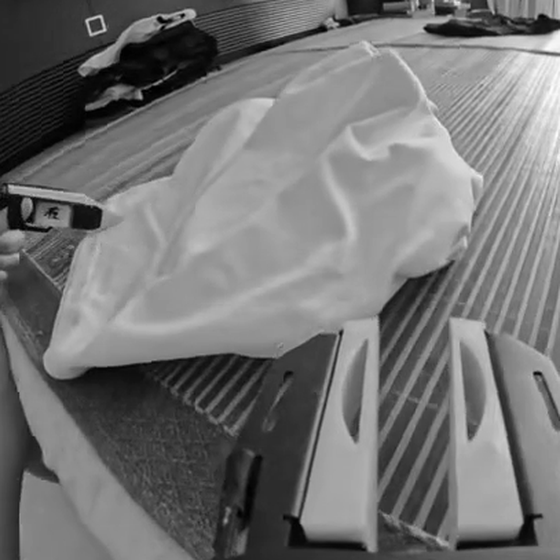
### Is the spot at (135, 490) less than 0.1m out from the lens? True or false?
false

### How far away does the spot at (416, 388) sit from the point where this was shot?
0.193m

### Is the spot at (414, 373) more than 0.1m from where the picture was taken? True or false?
true

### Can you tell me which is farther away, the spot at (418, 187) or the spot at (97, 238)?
the spot at (97, 238)

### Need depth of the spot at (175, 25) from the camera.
0.984m

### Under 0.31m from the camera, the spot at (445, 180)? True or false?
true

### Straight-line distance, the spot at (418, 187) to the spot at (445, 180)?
0.021m

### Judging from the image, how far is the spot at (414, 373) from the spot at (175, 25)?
1.160m

